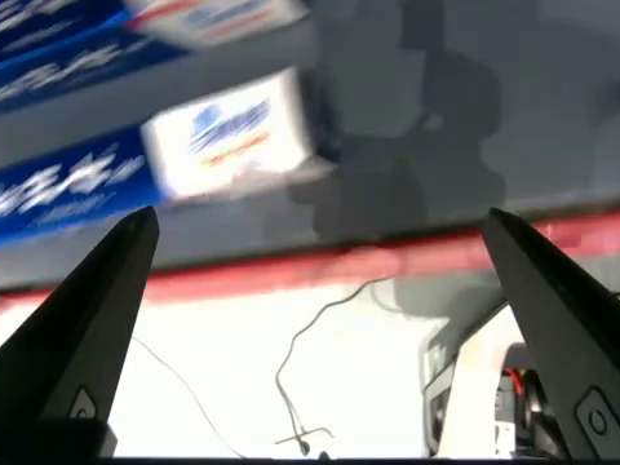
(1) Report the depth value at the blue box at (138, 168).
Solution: 0.202 metres.
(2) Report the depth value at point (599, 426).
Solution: 0.082 metres.
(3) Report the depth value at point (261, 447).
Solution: 1.180 metres.
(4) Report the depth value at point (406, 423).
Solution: 1.070 metres.
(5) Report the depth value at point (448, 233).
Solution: 0.224 metres.
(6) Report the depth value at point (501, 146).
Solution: 0.213 metres.
